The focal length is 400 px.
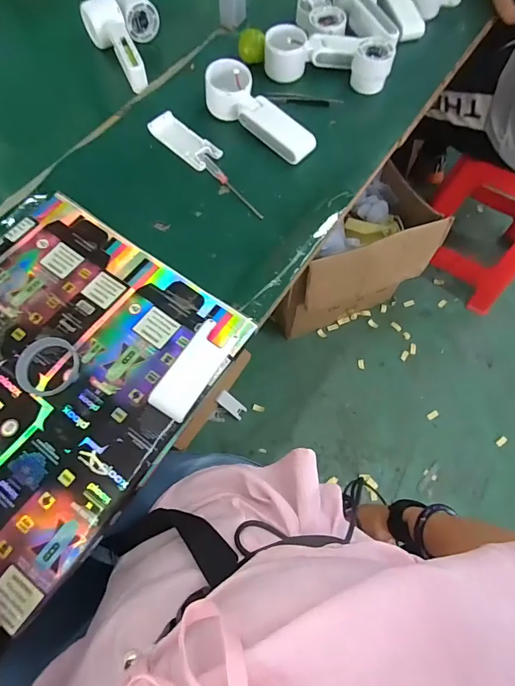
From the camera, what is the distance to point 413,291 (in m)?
1.27

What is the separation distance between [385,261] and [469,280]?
1.440 ft

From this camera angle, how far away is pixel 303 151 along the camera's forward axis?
51.8 cm

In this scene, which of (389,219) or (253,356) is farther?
(253,356)

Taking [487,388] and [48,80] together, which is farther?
[487,388]

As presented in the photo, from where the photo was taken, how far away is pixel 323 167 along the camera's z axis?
51.3 centimetres

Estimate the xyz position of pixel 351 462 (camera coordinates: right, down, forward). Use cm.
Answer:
(25.9, 32.9, 109.6)

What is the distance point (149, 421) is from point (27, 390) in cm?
12.9

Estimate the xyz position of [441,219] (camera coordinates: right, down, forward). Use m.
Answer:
(0.418, -0.280, 0.903)

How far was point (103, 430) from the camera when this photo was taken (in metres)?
0.38

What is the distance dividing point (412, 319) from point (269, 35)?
91.8 centimetres

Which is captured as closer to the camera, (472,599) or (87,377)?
(472,599)

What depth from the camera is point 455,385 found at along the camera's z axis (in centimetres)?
118.4

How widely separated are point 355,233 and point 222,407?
573mm

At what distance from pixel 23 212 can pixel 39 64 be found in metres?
0.66

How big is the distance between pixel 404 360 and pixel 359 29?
2.785ft

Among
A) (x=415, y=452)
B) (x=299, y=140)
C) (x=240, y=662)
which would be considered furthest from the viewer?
(x=415, y=452)

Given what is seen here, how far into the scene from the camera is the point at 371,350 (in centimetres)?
121.8

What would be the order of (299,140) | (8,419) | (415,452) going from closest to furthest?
1. (8,419)
2. (299,140)
3. (415,452)

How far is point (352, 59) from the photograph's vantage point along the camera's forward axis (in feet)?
1.85

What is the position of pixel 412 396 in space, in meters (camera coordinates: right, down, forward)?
(0.455, 0.158, 1.165)

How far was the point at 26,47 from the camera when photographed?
33.95 inches

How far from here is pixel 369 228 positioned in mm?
967
